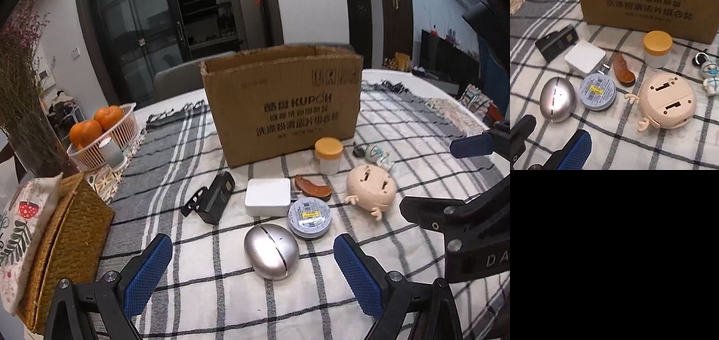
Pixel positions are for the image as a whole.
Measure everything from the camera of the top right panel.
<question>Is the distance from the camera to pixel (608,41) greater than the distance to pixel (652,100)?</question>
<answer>Yes</answer>
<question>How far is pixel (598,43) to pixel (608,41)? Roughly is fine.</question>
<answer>17 mm</answer>
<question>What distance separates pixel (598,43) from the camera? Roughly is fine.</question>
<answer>296 mm</answer>
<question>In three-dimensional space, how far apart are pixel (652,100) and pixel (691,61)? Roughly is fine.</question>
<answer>109 mm</answer>
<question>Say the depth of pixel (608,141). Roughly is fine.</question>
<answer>218 mm</answer>
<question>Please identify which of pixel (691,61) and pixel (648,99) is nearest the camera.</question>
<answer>Pixel (648,99)</answer>
